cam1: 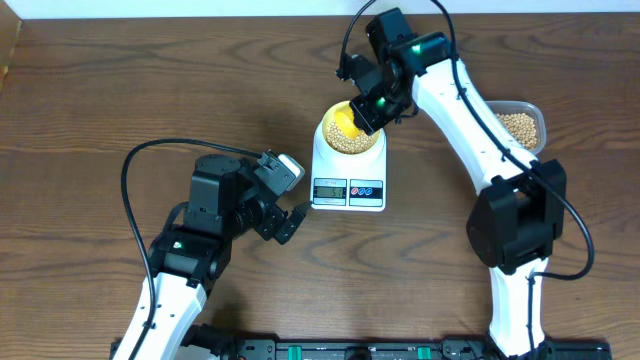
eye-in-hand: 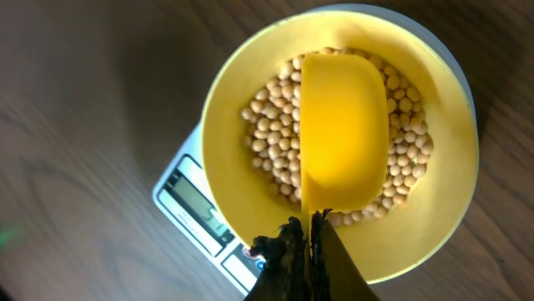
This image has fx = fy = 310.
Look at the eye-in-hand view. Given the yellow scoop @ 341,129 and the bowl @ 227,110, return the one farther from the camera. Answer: the bowl
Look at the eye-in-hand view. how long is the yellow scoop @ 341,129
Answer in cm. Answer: roughly 5.7 cm
